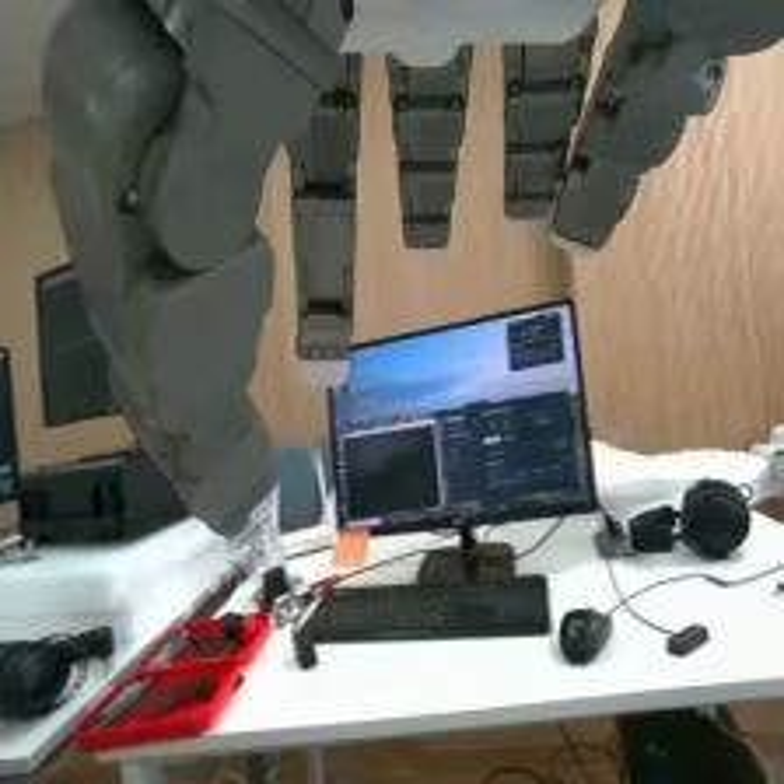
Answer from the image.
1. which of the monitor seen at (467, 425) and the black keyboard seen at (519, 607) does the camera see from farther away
the monitor
